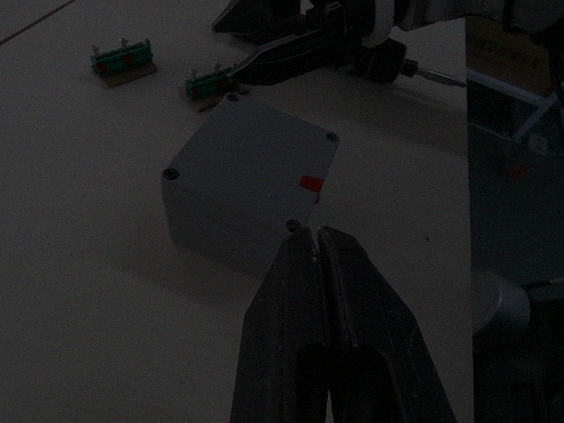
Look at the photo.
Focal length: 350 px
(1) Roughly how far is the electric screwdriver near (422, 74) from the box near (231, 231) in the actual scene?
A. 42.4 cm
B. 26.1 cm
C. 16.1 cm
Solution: B.
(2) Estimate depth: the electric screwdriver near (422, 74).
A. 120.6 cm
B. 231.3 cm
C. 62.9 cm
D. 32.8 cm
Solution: D.
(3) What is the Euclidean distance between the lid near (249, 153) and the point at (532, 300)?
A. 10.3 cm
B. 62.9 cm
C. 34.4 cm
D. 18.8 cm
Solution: C.
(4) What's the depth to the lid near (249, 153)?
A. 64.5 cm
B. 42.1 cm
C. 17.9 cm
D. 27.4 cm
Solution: C.
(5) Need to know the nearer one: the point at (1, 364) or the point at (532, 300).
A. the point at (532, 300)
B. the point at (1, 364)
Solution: B.
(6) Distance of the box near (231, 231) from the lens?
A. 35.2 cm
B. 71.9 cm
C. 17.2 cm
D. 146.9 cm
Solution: C.
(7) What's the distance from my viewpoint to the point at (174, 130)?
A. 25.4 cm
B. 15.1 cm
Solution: A.
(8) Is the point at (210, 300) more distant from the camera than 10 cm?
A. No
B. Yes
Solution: B.
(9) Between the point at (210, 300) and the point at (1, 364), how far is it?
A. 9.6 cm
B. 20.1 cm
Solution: A.
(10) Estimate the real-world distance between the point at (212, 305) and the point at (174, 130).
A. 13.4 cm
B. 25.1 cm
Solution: A.
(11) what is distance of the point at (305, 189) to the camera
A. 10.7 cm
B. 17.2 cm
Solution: B.
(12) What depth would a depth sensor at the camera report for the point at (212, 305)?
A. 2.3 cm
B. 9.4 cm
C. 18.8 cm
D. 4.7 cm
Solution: C.
